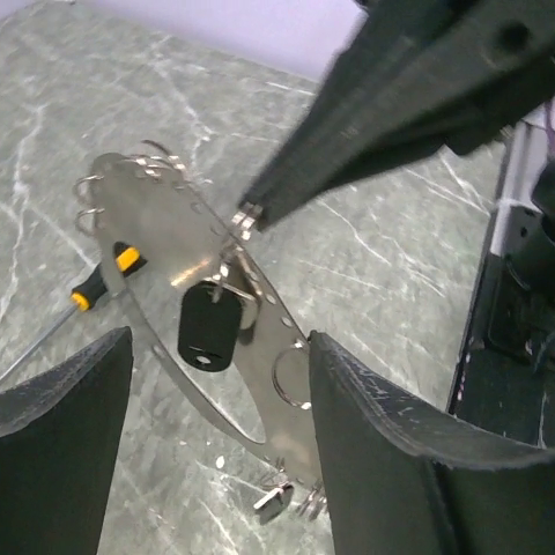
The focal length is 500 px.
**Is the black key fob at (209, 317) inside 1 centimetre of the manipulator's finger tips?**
No.

